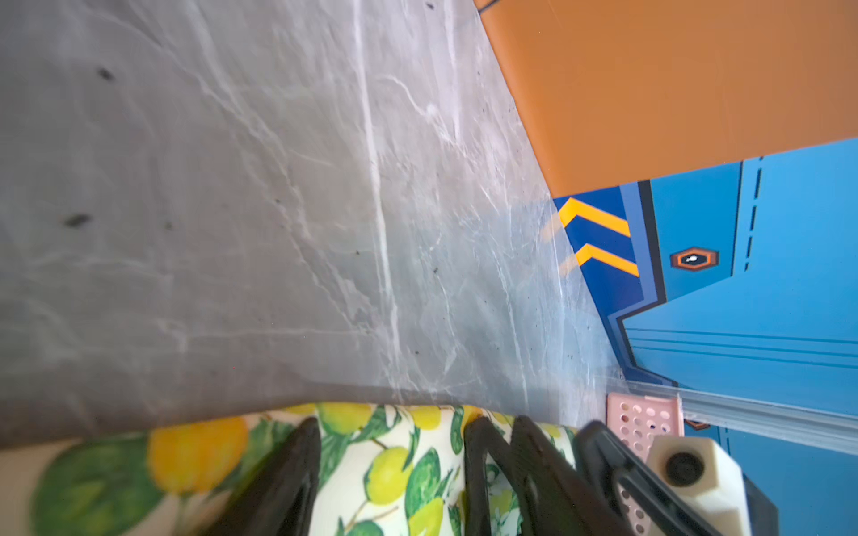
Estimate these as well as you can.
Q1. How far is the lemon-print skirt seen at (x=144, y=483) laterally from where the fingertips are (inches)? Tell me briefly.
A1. Best guess: 2 inches left.

